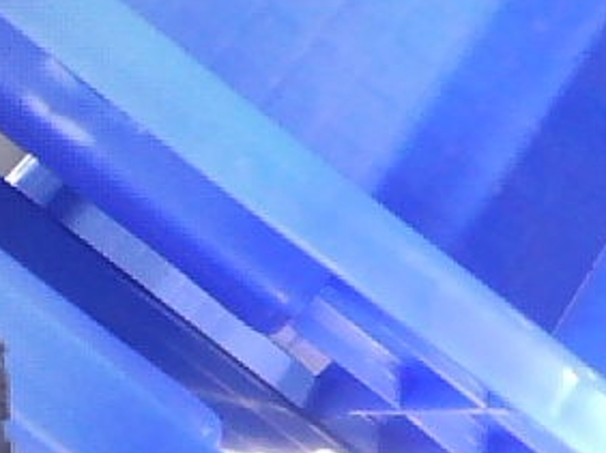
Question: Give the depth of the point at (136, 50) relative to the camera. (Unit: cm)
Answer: 17.2

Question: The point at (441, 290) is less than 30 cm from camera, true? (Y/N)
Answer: Y

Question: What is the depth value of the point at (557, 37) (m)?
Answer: 0.378

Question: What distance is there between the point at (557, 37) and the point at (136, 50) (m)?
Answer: 0.242

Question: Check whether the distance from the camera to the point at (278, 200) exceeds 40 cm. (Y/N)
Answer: N

